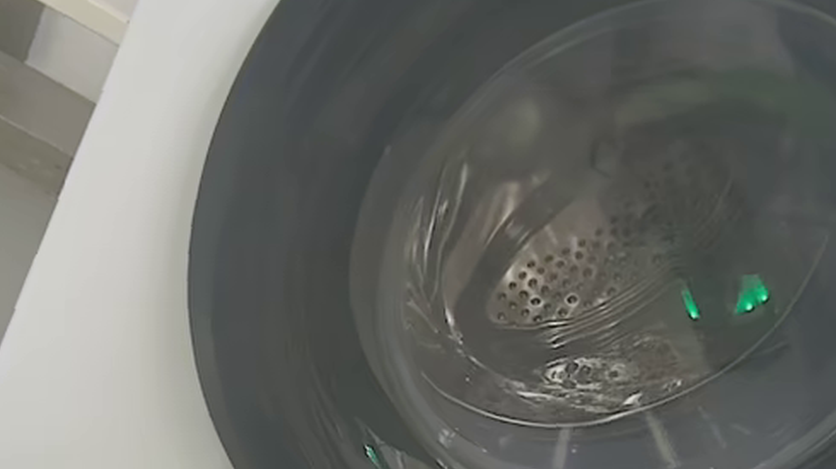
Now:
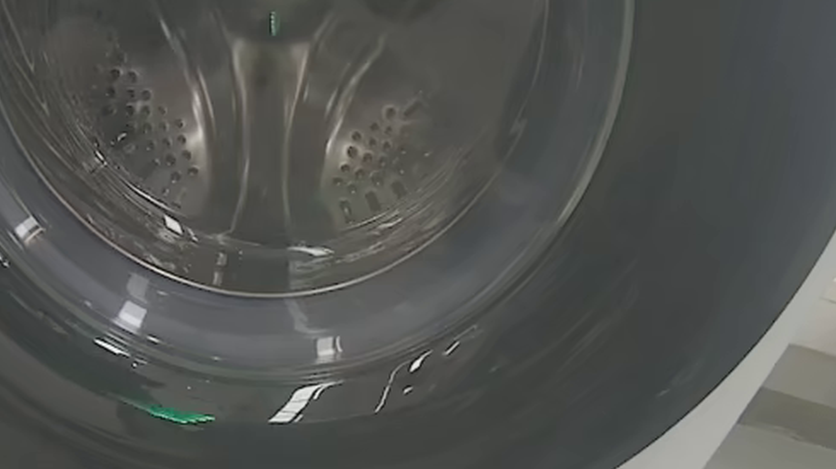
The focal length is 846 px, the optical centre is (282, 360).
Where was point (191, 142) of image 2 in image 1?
[525, 307]
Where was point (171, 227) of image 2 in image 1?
[482, 366]
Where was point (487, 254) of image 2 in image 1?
[730, 445]
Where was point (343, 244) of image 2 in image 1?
[610, 407]
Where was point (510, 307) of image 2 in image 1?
out of view
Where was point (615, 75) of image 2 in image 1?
out of view
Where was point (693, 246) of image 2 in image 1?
out of view
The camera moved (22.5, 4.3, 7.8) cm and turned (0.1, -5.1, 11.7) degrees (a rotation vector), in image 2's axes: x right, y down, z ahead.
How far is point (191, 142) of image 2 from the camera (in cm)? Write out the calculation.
In image 1: (525, 307)
Lens distortion: small
With the camera's turn undone = (525, 307) rotated by (-0.1, 5.1, -11.7) degrees = (592, 250)
Shift in x = 592 − 191 = 401 px
Pixels from centre = 592 − 282 = 310 px
Depth = (focal length × move right − pixels from centre × move ahead) / shift = (846 × 22.5 − 310 × 7.8) / 401 = (19035 − 2418) / 401 = 16617 / 401 = 41.4 cm
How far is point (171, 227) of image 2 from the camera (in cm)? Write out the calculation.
In image 1: (482, 366)
Lens distortion: small
With the camera's turn undone = (482, 366) rotated by (-0.1, 5.1, -11.7) degrees = (560, 318)
Shift in x = 560 − 171 = 389 px
Pixels from centre = 560 − 282 = 278 px
Depth = (focal length × move right − pixels from centre × move ahead) / shift = (846 × 22.5 − 278 × 7.8) / 389 = (19035 − 2168.4) / 389 = 16866.6 / 389 = 43.4 cm
